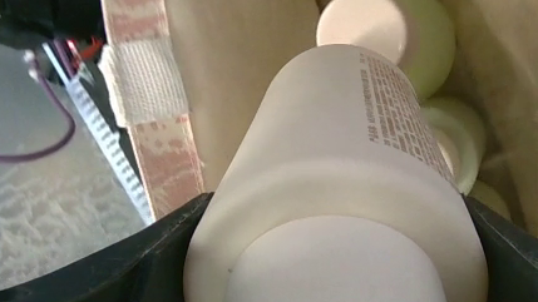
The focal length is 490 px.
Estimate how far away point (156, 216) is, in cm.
24.2
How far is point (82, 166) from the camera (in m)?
0.56
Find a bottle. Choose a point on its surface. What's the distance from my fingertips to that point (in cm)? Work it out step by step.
Where the fingertips would meet: at (335, 202), depth ≈ 14.9 cm
Bottle: at (350, 201), depth ≈ 9.6 cm
Forward = object depth - fingertip depth = 9.6 - 14.9 = -5.3 cm
Right of the fingertips ≈ 0.4 cm
Down from the fingertips ≈ -0.7 cm
Straight-line distance = sqrt(forward^2 + right^2 + down^2) = sqrt((-5.3)^2 + 0.4^2 + (-0.7)^2) = 5.4 cm
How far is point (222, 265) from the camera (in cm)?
10.1
